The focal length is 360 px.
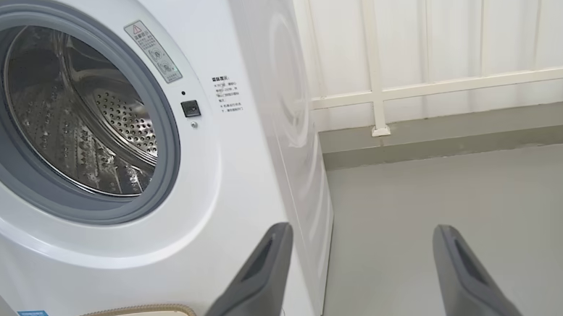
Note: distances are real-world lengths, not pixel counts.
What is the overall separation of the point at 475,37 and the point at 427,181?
530 millimetres

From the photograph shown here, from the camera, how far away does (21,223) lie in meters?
0.65

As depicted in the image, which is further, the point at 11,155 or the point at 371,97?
the point at 371,97

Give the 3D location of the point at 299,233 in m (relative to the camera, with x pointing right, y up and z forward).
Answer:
(0.030, -0.124, 0.584)

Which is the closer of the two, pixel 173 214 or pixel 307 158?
pixel 173 214

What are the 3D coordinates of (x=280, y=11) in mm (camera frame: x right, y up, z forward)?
(-1, 257, 644)

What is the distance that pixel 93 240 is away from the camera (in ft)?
2.10

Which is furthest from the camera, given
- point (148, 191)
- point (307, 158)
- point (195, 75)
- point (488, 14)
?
point (488, 14)

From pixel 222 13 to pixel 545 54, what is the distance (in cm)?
116.2

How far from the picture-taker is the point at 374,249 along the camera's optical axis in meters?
0.80

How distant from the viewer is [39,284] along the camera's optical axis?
68.7 cm

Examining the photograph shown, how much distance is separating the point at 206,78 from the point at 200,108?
0.05 m

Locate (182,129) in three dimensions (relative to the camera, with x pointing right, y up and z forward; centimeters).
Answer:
(-13.3, 3.9, 52.6)

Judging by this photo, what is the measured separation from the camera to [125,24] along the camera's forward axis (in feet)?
1.56

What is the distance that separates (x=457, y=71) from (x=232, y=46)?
39.27 inches

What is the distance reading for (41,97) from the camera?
68.3 cm

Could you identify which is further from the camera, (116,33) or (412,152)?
(412,152)

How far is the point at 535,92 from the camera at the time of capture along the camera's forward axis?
115.8 centimetres

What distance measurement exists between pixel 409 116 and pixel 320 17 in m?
0.48

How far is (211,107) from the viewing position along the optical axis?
1.590 ft

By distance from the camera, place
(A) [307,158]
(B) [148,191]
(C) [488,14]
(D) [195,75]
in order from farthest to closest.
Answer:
1. (C) [488,14]
2. (A) [307,158]
3. (B) [148,191]
4. (D) [195,75]

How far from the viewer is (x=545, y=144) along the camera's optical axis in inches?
40.44

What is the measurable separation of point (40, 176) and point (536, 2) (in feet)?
4.46
